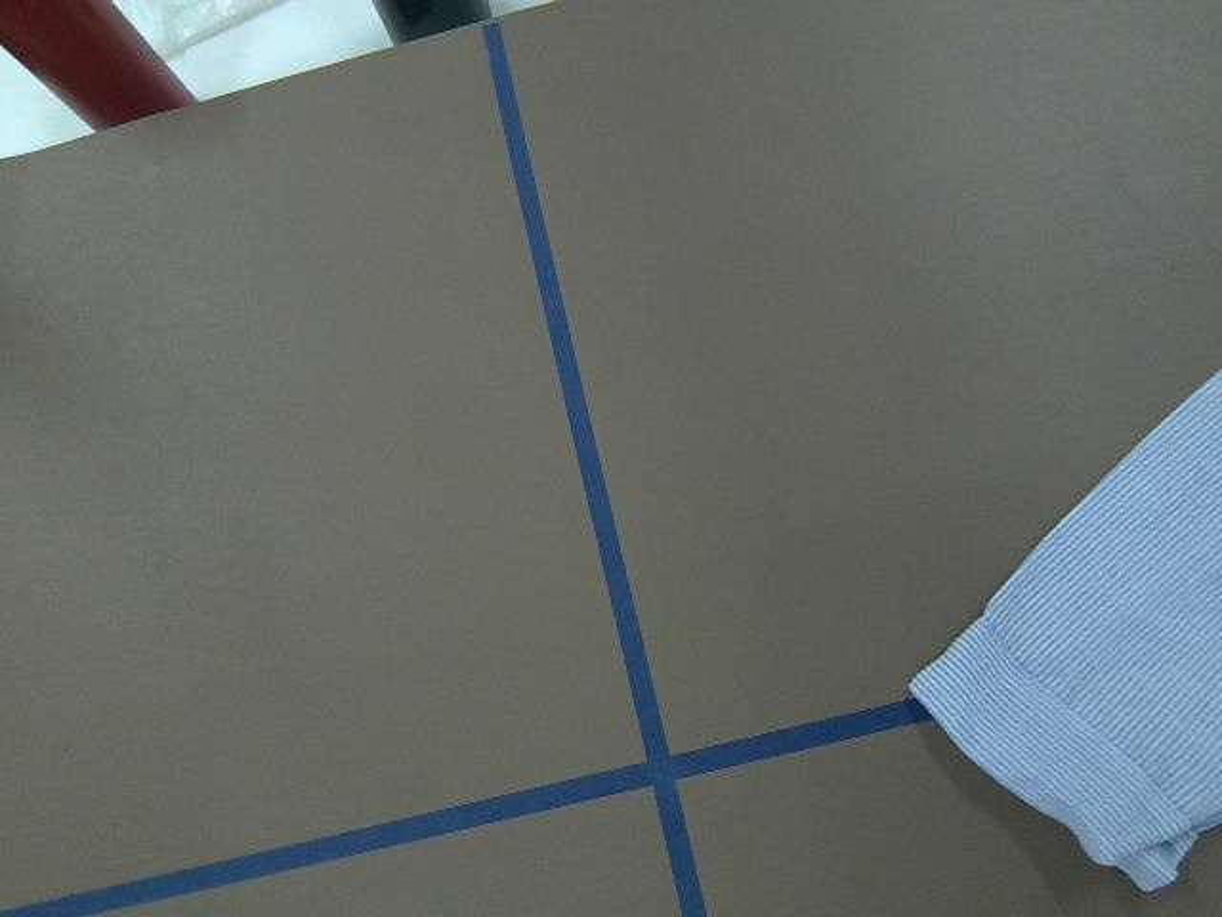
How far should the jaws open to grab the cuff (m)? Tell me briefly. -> Best guess: 0.041 m.
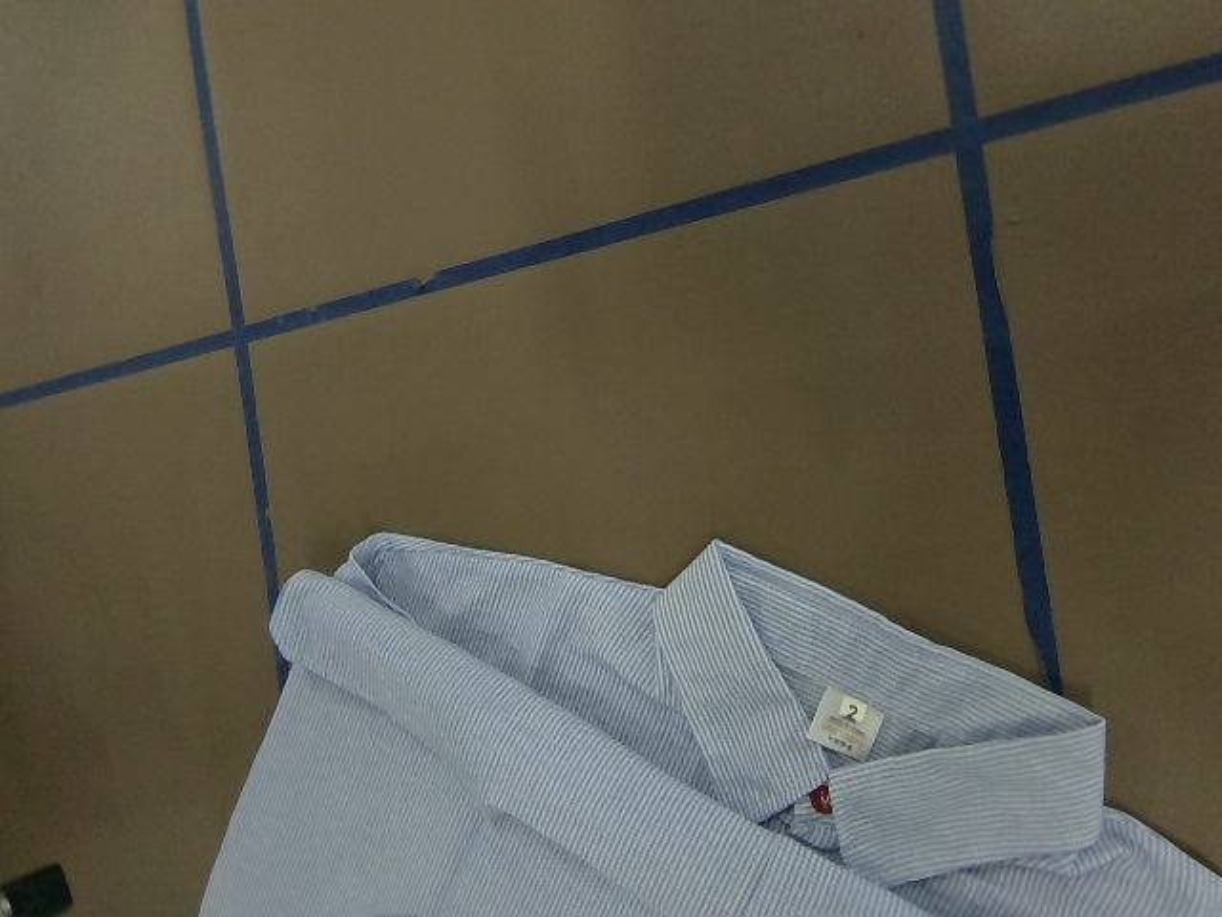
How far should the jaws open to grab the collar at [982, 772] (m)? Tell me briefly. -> Best guess: 0.093 m.
